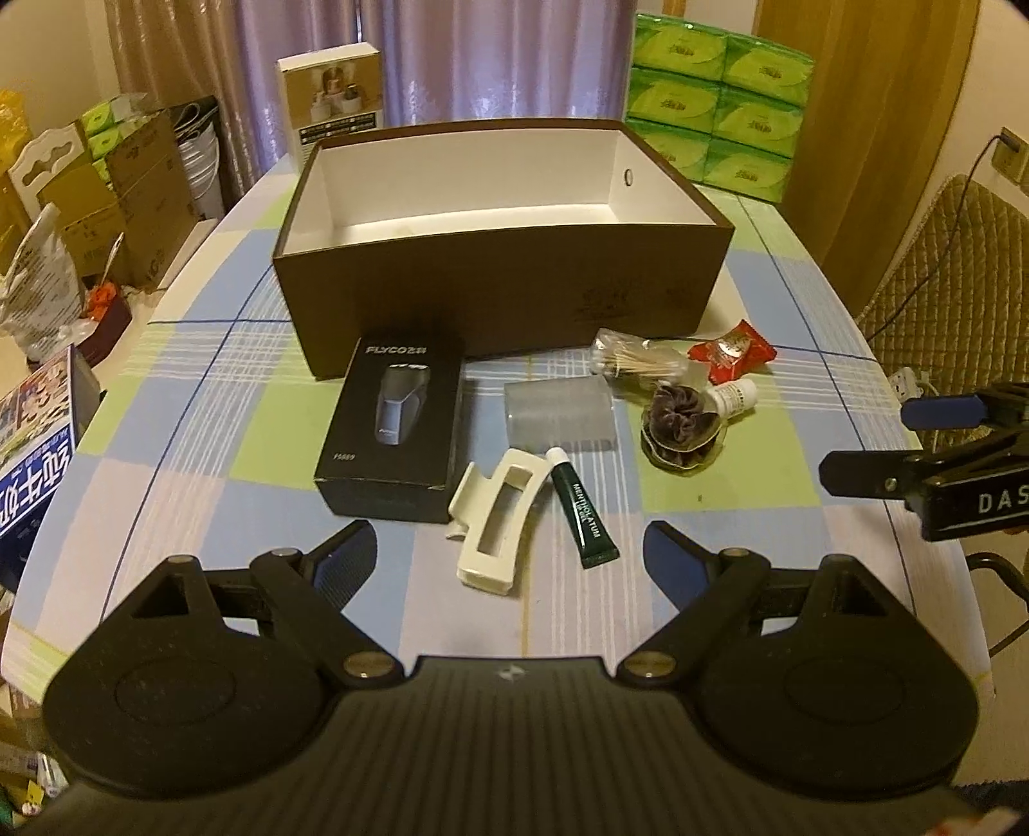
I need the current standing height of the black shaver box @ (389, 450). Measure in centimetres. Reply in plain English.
The black shaver box @ (389, 450) rises 4 cm from the table.

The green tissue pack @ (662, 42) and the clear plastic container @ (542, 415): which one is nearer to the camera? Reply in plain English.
Checking the green tissue pack @ (662, 42) against the clear plastic container @ (542, 415), the one with less depth is the clear plastic container.

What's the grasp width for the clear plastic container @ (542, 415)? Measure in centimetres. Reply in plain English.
Width-wise, the clear plastic container @ (542, 415) comes in at 5 cm.

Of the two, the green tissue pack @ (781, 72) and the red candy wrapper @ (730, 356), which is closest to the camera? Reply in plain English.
In the comparison between the green tissue pack @ (781, 72) and the red candy wrapper @ (730, 356), the closer to the camera is the red candy wrapper.

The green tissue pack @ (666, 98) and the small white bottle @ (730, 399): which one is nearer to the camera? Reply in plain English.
Of the green tissue pack @ (666, 98) and the small white bottle @ (730, 399), the shallower in depth is the small white bottle.

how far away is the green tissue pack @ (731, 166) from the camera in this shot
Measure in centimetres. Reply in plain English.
The green tissue pack @ (731, 166) sits 59 cm from the camera.

